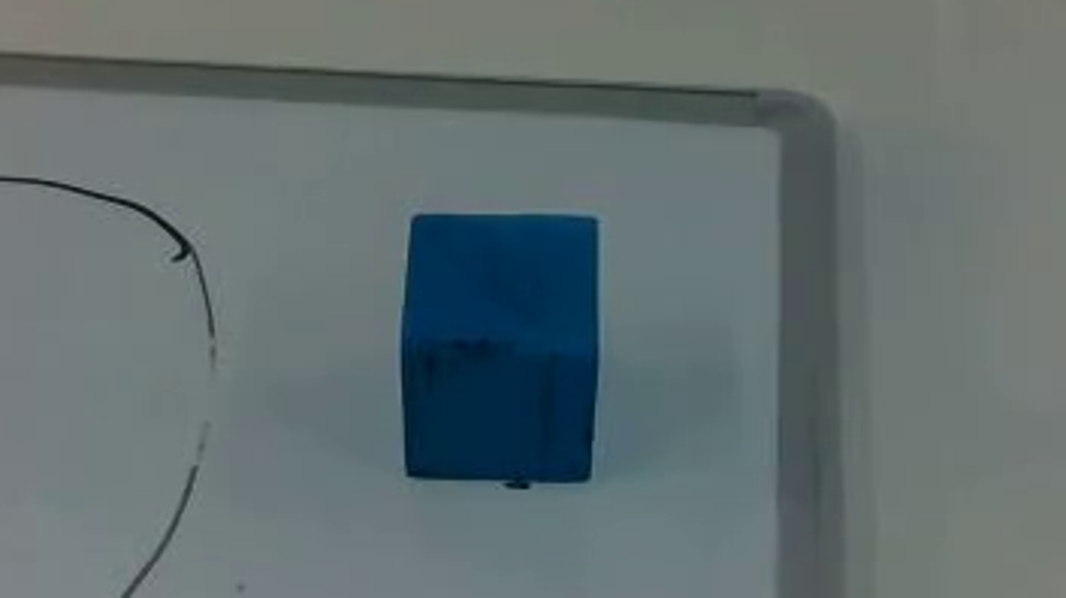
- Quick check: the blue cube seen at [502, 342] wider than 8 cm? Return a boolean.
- False
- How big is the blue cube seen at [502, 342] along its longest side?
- Roughly 6.9 cm.
